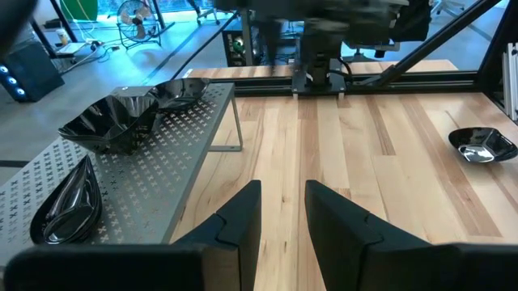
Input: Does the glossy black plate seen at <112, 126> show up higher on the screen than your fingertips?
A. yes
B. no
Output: A
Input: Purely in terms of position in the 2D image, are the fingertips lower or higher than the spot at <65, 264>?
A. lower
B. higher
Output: B
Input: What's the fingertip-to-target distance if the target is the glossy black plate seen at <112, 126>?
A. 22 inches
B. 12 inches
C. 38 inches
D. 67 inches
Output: B
